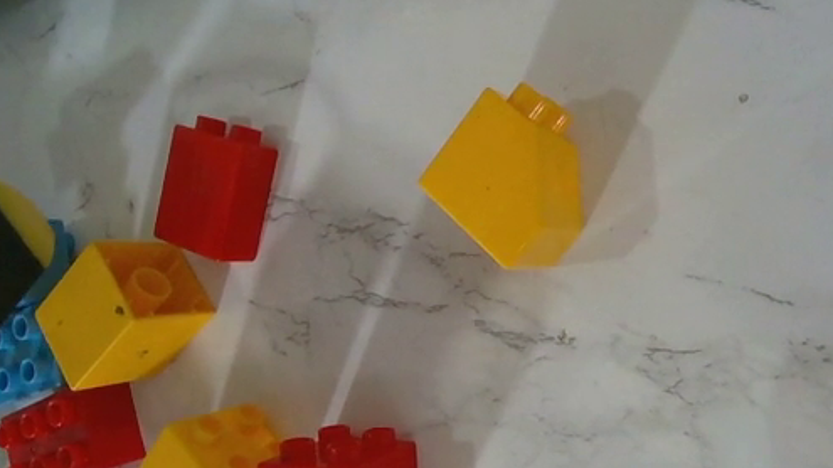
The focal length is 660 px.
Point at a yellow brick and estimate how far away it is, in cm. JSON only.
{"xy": [507, 177], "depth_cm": 14.9}
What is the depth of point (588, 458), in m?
0.17
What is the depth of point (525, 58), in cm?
18.1
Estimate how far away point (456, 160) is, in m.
0.15
